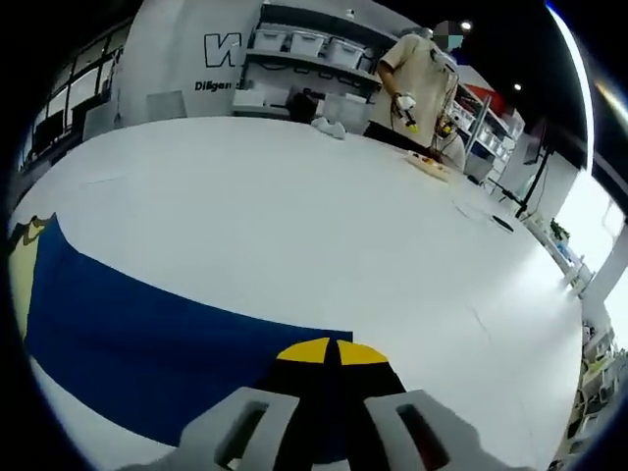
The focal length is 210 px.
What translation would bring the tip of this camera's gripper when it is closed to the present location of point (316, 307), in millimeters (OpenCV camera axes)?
(-18, -11, 17)

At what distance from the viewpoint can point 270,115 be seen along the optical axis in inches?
61.18

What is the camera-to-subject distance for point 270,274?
0.514ft

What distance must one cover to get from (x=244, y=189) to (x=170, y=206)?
0.320 ft

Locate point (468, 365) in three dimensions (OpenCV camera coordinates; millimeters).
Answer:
(124, 104, 127)

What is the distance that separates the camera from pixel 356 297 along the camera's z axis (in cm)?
16.1

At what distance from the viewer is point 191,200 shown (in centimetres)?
19.9

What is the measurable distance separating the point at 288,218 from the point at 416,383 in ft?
0.638

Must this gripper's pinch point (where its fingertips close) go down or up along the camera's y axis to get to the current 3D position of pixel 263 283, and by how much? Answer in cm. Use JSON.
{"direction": "up", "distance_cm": 2.8}

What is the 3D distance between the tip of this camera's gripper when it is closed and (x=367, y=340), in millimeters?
21

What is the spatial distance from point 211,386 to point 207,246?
115mm

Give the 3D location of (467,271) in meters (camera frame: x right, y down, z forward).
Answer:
(0.194, 0.034, 0.236)

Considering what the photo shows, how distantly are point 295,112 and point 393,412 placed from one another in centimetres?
198.0

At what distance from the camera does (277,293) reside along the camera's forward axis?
0.145 m

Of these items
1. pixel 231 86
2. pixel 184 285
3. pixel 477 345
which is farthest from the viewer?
pixel 231 86

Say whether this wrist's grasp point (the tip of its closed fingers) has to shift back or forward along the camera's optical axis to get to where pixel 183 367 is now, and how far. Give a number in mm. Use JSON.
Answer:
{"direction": "back", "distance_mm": 47}

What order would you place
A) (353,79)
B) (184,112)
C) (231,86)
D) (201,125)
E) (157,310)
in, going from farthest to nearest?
(353,79) > (231,86) > (184,112) > (201,125) > (157,310)

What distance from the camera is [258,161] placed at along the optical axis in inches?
12.71

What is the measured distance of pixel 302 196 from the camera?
26.1 centimetres

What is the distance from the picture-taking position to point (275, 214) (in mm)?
218

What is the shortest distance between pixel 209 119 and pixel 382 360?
0.871m

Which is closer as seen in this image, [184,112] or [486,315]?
[486,315]

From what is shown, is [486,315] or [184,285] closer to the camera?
[184,285]

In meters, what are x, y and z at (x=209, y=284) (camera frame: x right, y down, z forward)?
(-0.086, 0.028, 0.133)

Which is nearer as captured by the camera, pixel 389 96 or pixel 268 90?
pixel 389 96

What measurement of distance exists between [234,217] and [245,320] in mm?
117

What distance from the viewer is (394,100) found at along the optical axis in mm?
775
